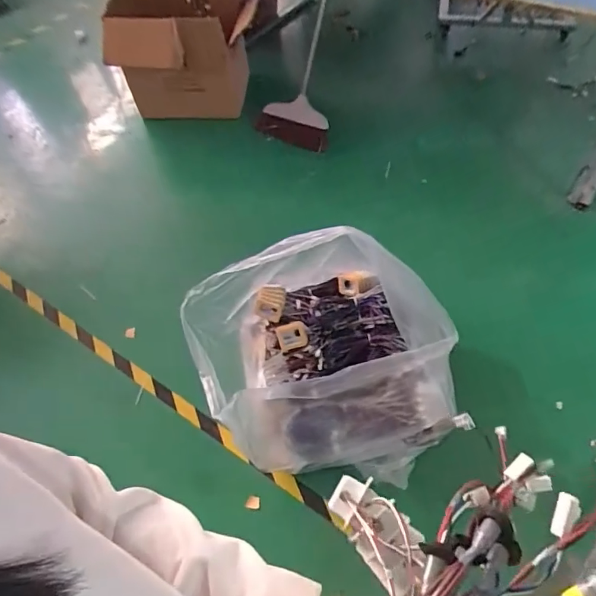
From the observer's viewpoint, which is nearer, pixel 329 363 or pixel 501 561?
pixel 501 561

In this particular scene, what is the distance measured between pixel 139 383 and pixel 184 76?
1410mm

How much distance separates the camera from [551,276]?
198.5 cm

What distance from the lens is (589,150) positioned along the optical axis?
1.739m

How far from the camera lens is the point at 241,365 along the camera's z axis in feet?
5.050

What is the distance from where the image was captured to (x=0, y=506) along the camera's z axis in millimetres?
206

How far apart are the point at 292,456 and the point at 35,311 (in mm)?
1123

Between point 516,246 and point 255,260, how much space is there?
1.358 m

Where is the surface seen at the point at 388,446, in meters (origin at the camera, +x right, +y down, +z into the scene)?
(0.257, 0.420, 1.310)

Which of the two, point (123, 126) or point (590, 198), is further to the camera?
point (123, 126)

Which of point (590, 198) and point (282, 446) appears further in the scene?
point (590, 198)

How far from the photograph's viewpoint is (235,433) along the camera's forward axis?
48.24 inches

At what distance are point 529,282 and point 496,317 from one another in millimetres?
209

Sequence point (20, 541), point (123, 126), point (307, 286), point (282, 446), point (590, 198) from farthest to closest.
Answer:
point (123, 126)
point (590, 198)
point (307, 286)
point (282, 446)
point (20, 541)

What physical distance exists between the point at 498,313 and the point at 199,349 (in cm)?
144.9

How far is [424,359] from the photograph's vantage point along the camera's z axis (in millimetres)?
1281

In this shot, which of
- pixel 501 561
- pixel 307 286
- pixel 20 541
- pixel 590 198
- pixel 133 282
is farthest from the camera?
pixel 133 282

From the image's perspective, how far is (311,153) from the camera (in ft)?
7.429

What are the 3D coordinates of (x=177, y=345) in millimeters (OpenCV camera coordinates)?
(-560, 219, 2141)

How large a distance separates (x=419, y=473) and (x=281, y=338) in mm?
583

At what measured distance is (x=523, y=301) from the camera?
2.062m

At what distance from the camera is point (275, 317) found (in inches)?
55.70

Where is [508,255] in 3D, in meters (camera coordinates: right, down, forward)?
(0.941, -0.190, 2.064)
